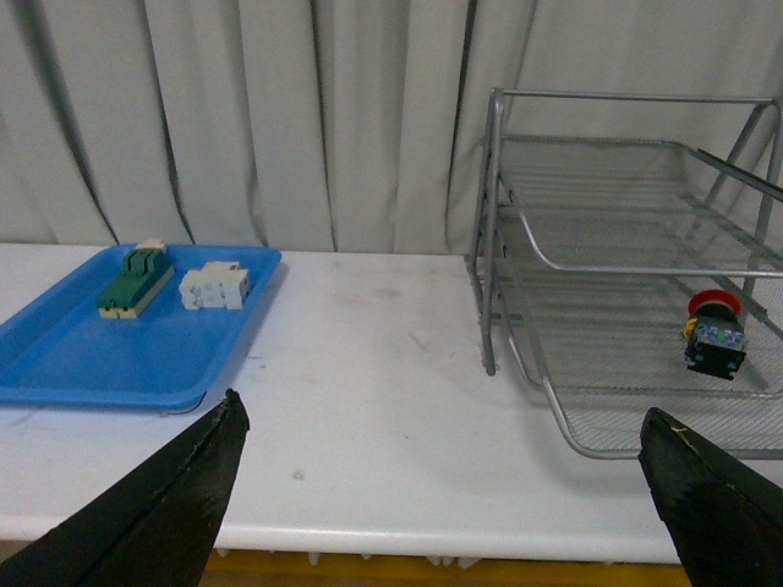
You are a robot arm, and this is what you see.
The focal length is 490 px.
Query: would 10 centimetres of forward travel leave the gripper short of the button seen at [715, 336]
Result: yes
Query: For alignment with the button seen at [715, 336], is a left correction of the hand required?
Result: no
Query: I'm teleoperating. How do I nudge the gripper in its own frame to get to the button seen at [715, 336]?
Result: right by 24.1 centimetres; down by 14.1 centimetres; forward by 23.1 centimetres
